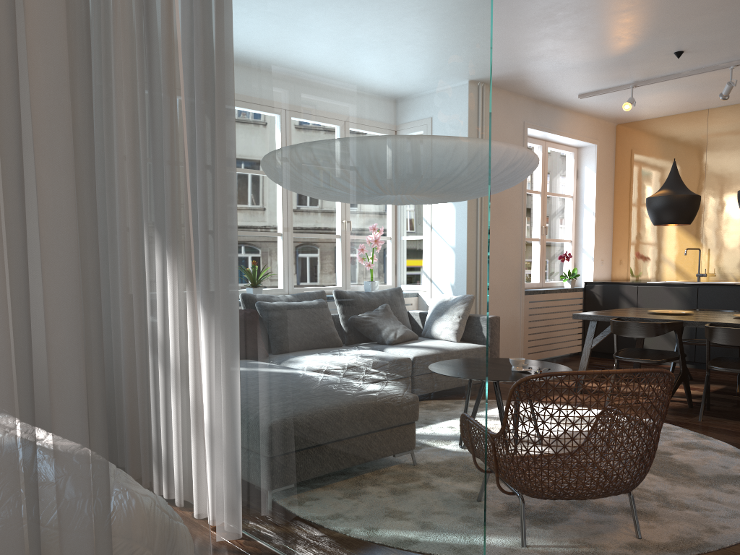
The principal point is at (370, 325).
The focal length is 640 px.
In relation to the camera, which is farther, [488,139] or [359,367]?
[359,367]

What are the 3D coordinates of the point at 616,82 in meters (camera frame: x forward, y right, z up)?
(5.98, 2.31, 2.28)

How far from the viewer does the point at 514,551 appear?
2.42m

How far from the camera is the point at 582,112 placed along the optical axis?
718cm

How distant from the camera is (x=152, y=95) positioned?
40.5 inches

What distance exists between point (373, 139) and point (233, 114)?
703 millimetres

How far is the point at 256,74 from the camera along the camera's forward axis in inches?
92.1

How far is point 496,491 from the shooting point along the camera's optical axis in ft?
10.1

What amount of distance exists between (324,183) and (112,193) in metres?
1.13

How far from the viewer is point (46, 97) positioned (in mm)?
892

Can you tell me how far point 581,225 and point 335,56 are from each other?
632 centimetres

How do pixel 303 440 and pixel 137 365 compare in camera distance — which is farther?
pixel 303 440

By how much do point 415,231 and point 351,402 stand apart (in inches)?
23.8

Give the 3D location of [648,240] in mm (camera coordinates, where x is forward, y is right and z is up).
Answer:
(7620, 3322, 1017)

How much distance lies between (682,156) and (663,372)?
588 cm

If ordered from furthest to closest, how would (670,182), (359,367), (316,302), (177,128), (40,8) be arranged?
1. (670,182)
2. (316,302)
3. (359,367)
4. (177,128)
5. (40,8)

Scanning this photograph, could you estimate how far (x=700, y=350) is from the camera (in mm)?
6602

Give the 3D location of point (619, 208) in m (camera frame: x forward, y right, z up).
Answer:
(7.85, 3.07, 1.44)

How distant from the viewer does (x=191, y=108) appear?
98.0 inches

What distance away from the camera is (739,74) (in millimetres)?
5749

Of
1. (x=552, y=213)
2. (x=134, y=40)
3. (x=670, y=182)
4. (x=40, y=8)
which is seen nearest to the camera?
(x=40, y=8)

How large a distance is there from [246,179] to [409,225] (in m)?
0.89

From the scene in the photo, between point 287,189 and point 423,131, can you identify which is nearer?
point 423,131
